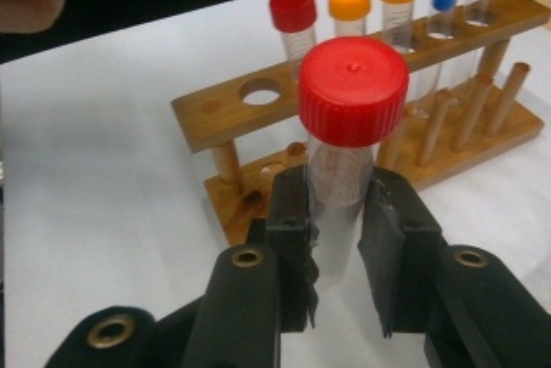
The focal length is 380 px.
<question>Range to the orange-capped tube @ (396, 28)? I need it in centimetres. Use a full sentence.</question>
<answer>Relative to the camera, the orange-capped tube @ (396, 28) sits at a depth of 21cm.</answer>
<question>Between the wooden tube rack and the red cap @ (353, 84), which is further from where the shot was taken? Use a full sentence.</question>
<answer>Of the red cap @ (353, 84) and the wooden tube rack, the more distant from the viewpoint is the wooden tube rack.</answer>
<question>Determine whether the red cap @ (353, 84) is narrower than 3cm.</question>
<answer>Yes.</answer>
